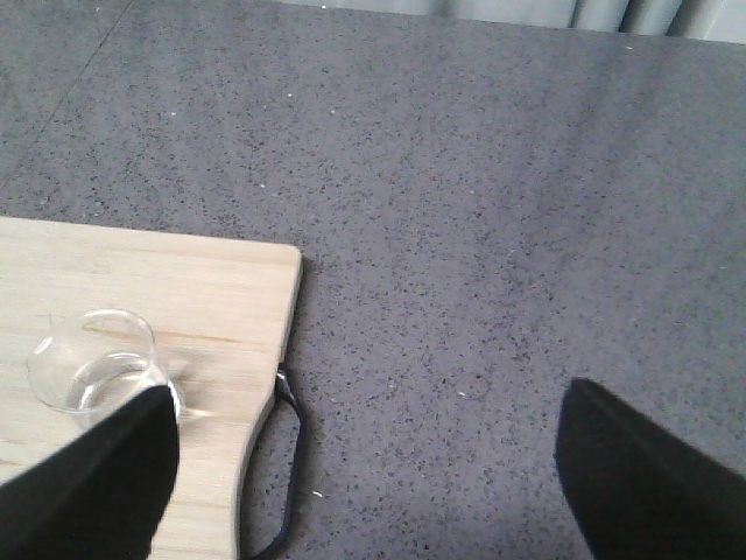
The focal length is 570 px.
How far sideways must you move the gripper to be aligned with the wooden board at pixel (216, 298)?
Options: 9.1 centimetres to the left | 9.1 centimetres to the right
9.1 centimetres to the left
Still short of the wooden board after the jaws advance 49 centimetres straight ahead?
Options: No | Yes
No
